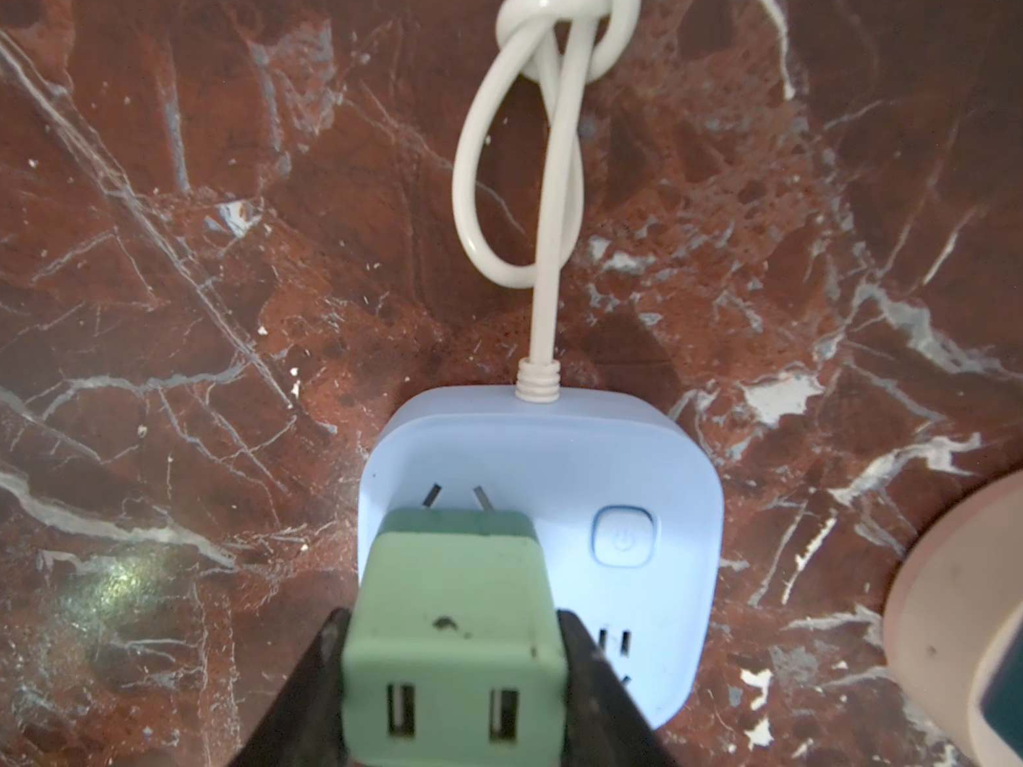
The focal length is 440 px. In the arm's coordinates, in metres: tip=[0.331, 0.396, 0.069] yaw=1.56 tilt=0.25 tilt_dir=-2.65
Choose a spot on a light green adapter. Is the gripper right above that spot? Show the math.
Light green adapter: at (452, 656)
Going straight down, the gripper lands at: (442, 630)
Offset right in the image ≈ 0.004 m
Offset up in the image ≈ 0.009 m, after correcting for the viewing angle (in raw pixels, the point is below the landing spot)
Image right, in the arm's axes = (cos(yaw), sin(yaw)) = (cos(1.56), sin(1.56)) = (0.011, 1.000)
Image up, in the arm's axes = (-sin(yaw), cos(yaw)) = (-1.000, 0.011)
Move = offset right × image right + offset up × image up = 0.004 × (0.011, 1.000) + 0.009 × (-1.000, 0.011) = (-0.009, 0.004) m
Target = tip + move = (0.331, 0.396) + (-0.009, 0.004) = (0.322, 0.400) m
Distance to move = √((-0.009)² + 0.004²) = 0.010 m
Lined up (within 0.02 m)? 0.010 < 0.02, so yes
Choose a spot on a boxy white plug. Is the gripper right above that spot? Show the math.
Boxy white plug: at (588, 463)
Going straight down, the gripper lands at: (442, 630)
Offset right in the image ≈ 0.034 m
Offset up in the image ≈ 0.024 m
Image right, in the arm's axes = (cos(yaw), sin(yaw)) = (cos(1.56), sin(1.56)) = (0.011, 1.000)
Image up, in the arm's axes = (-sin(yaw), cos(yaw)) = (-1.000, 0.011)
Move = offset right × image right + offset up × image up = 0.034 × (0.011, 1.000) + 0.024 × (-1.000, 0.011) = (-0.024, 0.034) m
Target = tip + move = (0.331, 0.396) + (-0.024, 0.034) = (0.307, 0.430) m
Distance to move = √((-0.024)² + 0.034²) = 0.042 m
Lined up (within 0.02 m)? 0.042 ≥ 0.02, so no
